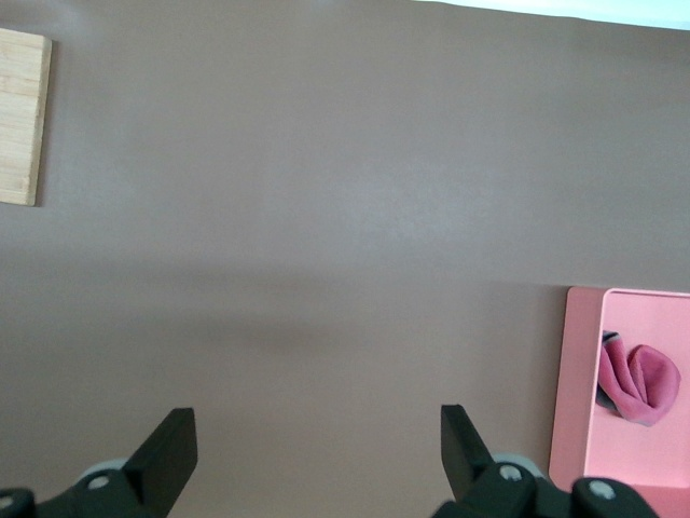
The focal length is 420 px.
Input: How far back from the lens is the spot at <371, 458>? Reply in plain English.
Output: The distance between the lens and the spot at <371, 458> is 62.6 centimetres.
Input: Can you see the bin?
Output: Yes
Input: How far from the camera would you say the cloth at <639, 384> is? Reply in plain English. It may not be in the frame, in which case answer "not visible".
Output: The estimated depth of the cloth at <639, 384> from the camera is 59.8 centimetres.
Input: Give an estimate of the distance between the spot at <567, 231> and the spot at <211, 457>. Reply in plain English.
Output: Straight-line distance, the spot at <567, 231> to the spot at <211, 457>: 62.9 centimetres.
